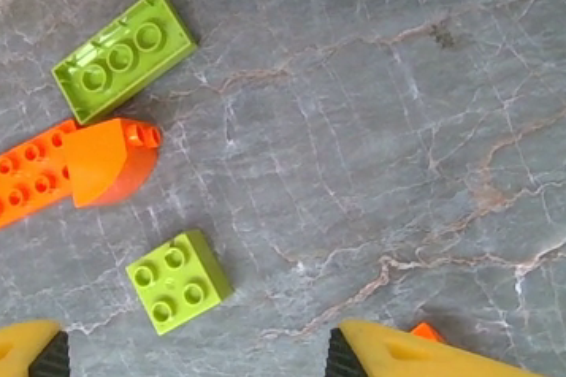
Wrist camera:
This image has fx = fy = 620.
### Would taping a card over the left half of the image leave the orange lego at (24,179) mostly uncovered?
no

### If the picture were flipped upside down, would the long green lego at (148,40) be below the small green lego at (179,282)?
yes

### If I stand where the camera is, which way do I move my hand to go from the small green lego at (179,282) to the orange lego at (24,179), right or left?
left

